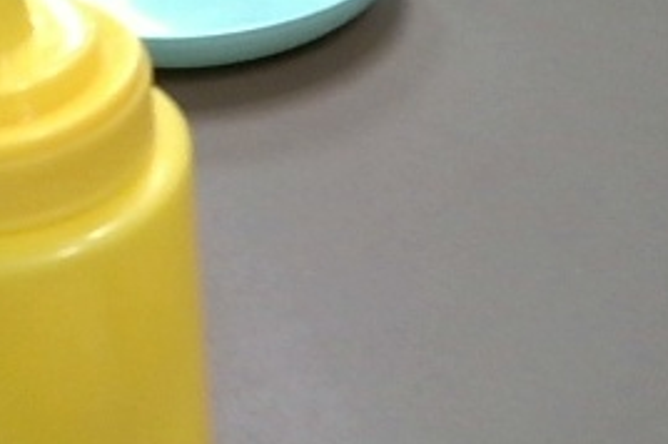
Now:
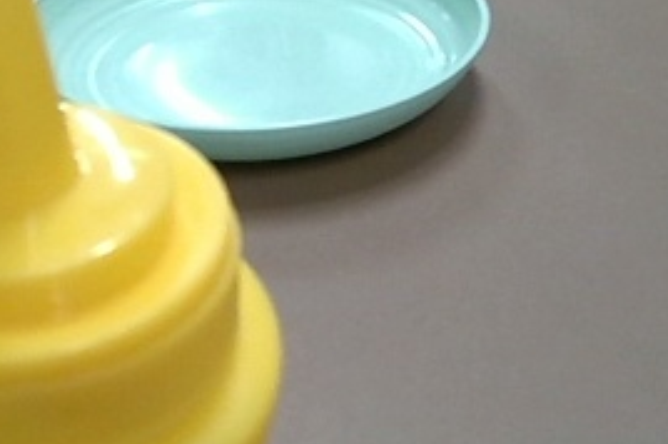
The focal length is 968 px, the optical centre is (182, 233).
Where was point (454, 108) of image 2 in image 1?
[383, 12]
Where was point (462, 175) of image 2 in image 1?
[390, 70]
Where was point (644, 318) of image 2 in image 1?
[545, 178]
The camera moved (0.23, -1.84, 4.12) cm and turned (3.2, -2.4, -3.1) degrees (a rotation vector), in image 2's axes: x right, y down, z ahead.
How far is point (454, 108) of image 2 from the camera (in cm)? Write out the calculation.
In image 1: (383, 12)
Lens distortion: small
Without the rotation = (383, 12) rotated by (-3.2, 2.4, 3.1) degrees = (434, 79)
Parallax in y = 79 - 108 = -29 px
Pixels from centre = 79 - 233 = -154 px
Depth = (focal length * move down - pixels from centre * move ahead) / parallax = (968 * (-1.84) - (-154) * 4.12) / (-29) = (-1781.12 - (-634.48)) / (-29) = -1146.64 / (-29) = 39.5 cm
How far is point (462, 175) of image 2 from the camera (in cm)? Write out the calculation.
In image 1: (390, 70)
Lens distortion: small
Without the rotation = (390, 70) rotated by (-3.2, 2.4, 3.1) degrees = (438, 136)
Parallax in y = 136 - 175 = -39 px
Pixels from centre = 136 - 233 = -97 px
Depth = (focal length * move down - pixels from centre * move ahead) / parallax = (968 * (-1.84) - (-97) * 4.12) / (-39) = (-1781.12 - (-399.64)) / (-39) = -1381.48 / (-39) = 35.4 cm
